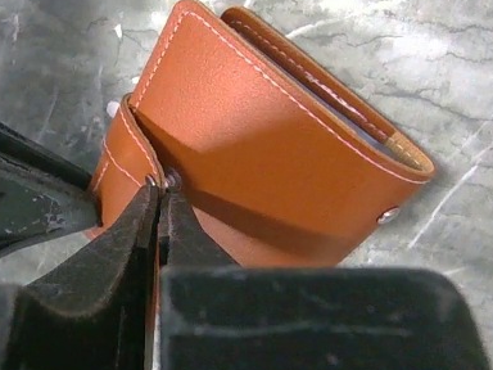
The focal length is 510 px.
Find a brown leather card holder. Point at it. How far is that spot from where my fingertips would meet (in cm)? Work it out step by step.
Where the fingertips would meet: at (172, 193), depth ~ 14.9 cm
Brown leather card holder: at (292, 168), depth ~ 13.1 cm
Forward = object depth - fingertip depth = 13.1 - 14.9 = -1.8 cm
Right of the fingertips ~ 3.1 cm
Down from the fingertips ~ -0.8 cm
Total distance = sqrt(forward**2 + right**2 + down**2) = sqrt((-1.8)**2 + 3.1**2 + (-0.8)**2) = 3.7 cm
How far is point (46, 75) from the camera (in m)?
0.19
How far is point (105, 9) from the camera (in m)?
0.17
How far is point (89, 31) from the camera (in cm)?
17.7
